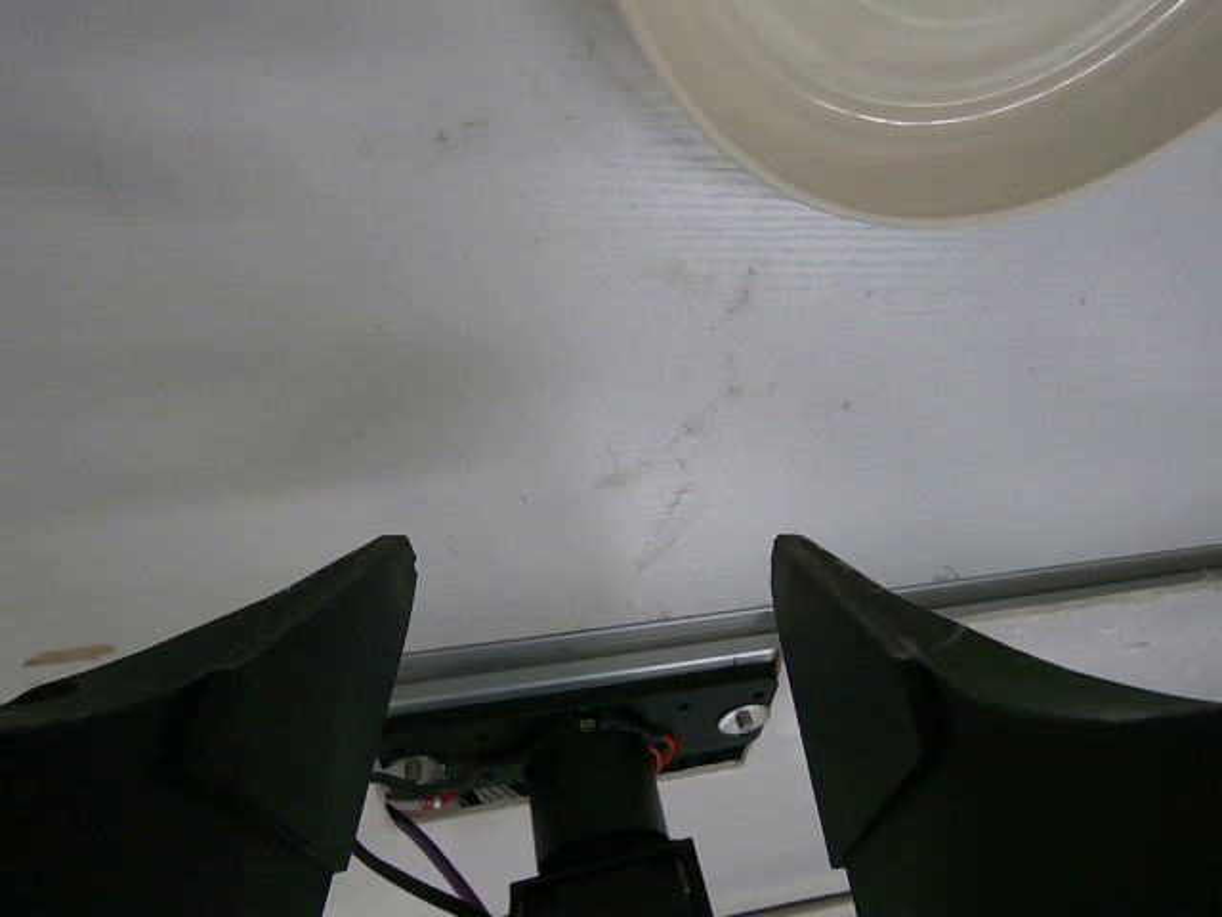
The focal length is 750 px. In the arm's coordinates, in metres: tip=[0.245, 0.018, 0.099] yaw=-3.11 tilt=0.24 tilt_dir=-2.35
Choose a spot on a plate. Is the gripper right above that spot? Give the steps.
Plate: at (881, 109)
Going straight down, the gripper lands at: (539, 324)
Offset right in the picture ≈ 0.091 m
Offset up in the picture ≈ 0.054 m
Picture right, in the arm's axes = (cos(yaw), sin(yaw)) = (cos(-3.11), sin(-3.11)) = (-1.000, -0.032)
Picture up, in the arm's axes = (-sin(yaw), cos(yaw)) = (0.032, -1.000)
Move = offset right * picture right + offset up * picture up = 0.091 * (-1.000, -0.032) + 0.054 * (0.032, -1.000) = (-0.089, -0.057) m
New position = tip + move = (0.245, 0.018) + (-0.089, -0.057) = (0.156, -0.039) m
Distance to move = sqrt((-0.089)^2 + (-0.057)^2) = 0.106 m
Lined up (within 0.02 m)? 0.106 >= 0.02, so no
